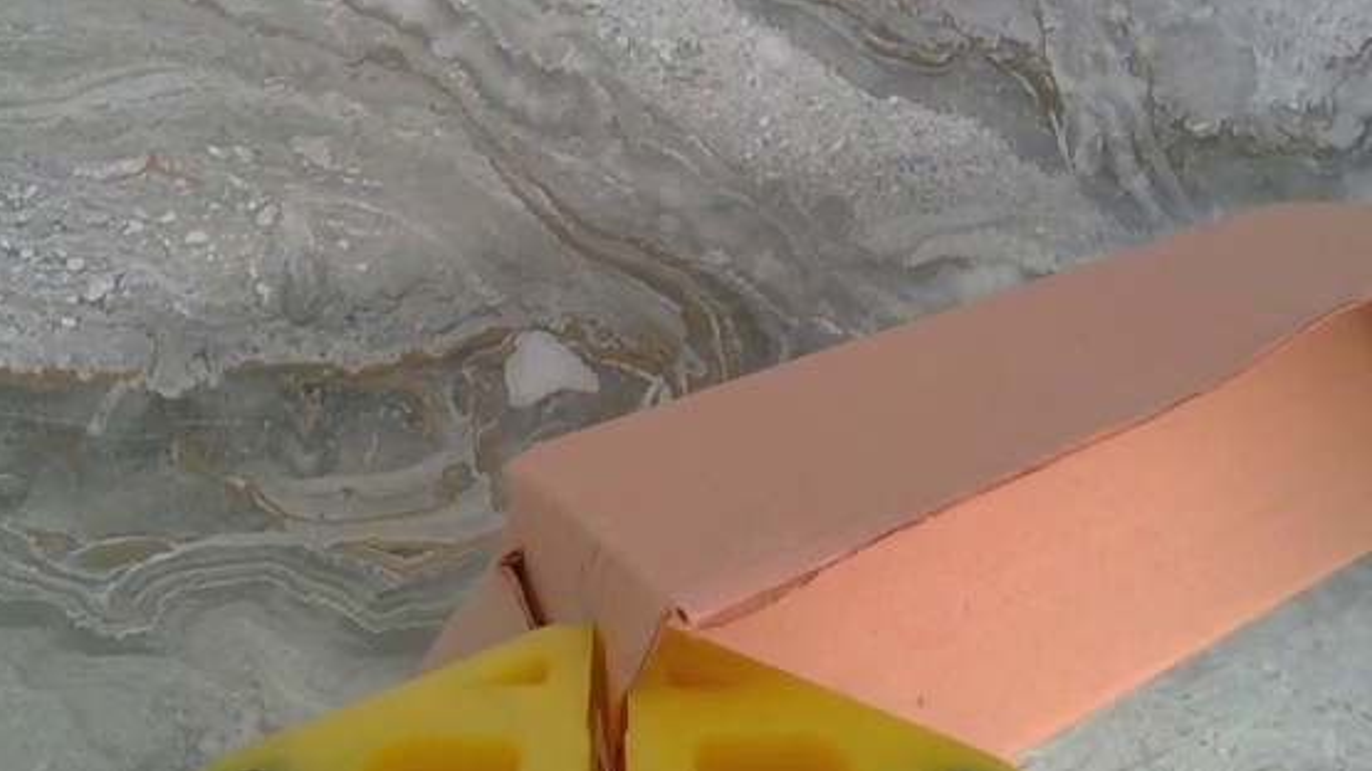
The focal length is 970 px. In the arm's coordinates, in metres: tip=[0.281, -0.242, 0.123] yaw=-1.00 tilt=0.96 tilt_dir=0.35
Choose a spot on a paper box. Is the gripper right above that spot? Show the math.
Paper box: at (952, 438)
Going straight down, the gripper lands at: (442, 746)
Gap right in the image ≈ 0.036 m
Gap up in the image ≈ 0.025 m
Image right, in the arm's axes = (cos(yaw), sin(yaw)) = (cos(-1.00), sin(-1.00)) = (0.540, -0.841)
Image up, in the arm's axes = (-sin(yaw), cos(yaw)) = (0.841, 0.540)
Move = gap right * image right + gap up * image up = 0.036 * (0.540, -0.841) + 0.025 * (0.841, 0.540) = (0.040, -0.017) m
New position = tip + move = (0.281, -0.242) + (0.040, -0.017) = (0.321, -0.259) m
Length of the move = sqrt(0.040^2 + (-0.017)^2) = 0.043 m
Lined up (within 0.02 m)? 0.043 >= 0.02, so no
